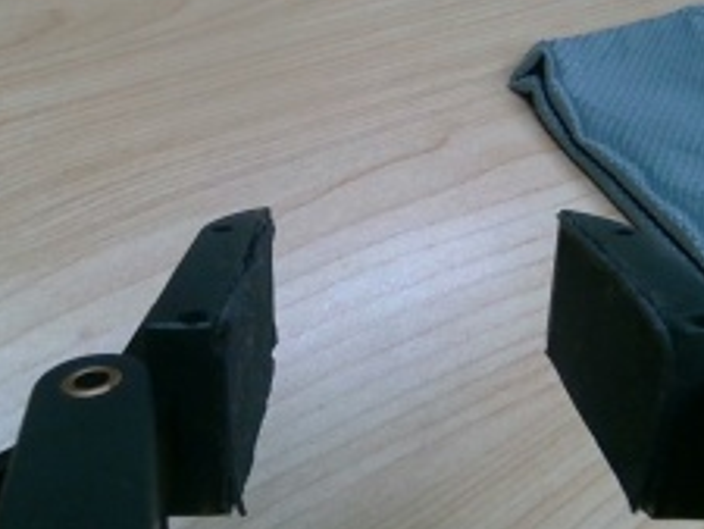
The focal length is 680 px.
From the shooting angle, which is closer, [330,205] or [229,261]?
[229,261]

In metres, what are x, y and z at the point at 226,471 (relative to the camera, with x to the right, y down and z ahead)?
(-0.014, 0.023, 0.078)

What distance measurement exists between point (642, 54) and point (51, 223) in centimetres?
21.4

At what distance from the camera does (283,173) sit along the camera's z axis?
19.4 cm

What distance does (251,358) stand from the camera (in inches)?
3.46

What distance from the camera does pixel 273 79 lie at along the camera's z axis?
0.215 m

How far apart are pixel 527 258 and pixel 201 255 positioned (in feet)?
0.411

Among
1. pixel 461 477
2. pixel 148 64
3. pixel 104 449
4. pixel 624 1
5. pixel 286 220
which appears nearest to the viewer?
pixel 104 449

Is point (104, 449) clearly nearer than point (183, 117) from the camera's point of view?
Yes

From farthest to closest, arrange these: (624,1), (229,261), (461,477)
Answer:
(624,1) → (461,477) → (229,261)

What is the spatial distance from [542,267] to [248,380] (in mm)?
126

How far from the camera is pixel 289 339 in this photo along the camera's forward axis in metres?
0.165

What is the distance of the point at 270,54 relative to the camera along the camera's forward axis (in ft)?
0.726

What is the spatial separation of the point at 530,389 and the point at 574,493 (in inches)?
0.99

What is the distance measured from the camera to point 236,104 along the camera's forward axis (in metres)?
0.205

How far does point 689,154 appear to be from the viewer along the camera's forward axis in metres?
0.231

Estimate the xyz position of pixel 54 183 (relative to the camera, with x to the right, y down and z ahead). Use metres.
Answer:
(-0.079, -0.022, 0.177)

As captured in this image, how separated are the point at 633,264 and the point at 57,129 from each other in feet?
0.526

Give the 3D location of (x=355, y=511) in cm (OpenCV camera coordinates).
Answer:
(0.1, 5.2, 14.5)

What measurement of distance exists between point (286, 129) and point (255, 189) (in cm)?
2.6

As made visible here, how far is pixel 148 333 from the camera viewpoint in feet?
0.239

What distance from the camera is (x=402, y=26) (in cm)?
24.3

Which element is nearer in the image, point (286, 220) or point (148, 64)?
point (286, 220)
